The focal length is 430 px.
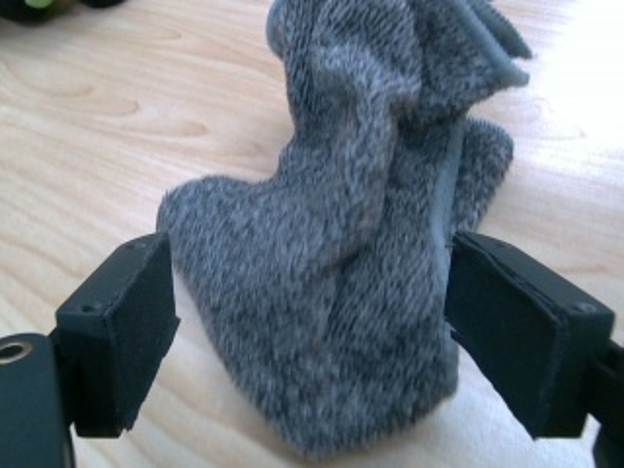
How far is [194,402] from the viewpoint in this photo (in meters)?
0.150

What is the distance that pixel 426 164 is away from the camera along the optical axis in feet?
0.498

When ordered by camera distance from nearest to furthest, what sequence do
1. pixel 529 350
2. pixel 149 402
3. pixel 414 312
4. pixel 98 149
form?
pixel 529 350, pixel 414 312, pixel 149 402, pixel 98 149

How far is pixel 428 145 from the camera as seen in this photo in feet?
0.503

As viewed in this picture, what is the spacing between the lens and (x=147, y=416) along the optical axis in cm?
15.0

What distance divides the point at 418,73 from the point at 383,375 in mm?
90

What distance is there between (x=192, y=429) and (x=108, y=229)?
10.2 cm

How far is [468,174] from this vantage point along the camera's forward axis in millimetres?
165

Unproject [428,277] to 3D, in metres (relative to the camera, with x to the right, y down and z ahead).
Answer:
(0.034, 0.013, 0.129)

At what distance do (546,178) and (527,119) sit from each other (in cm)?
3.3

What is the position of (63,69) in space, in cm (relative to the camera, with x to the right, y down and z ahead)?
(-16.3, -10.8, 26.4)

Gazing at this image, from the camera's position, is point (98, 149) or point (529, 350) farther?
point (98, 149)

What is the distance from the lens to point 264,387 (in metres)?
0.122

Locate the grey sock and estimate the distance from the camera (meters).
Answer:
[350, 281], 0.131 meters

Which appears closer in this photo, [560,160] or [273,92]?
[560,160]

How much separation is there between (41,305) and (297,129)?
134mm

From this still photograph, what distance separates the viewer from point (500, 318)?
0.082 meters

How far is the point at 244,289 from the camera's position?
5.04 inches
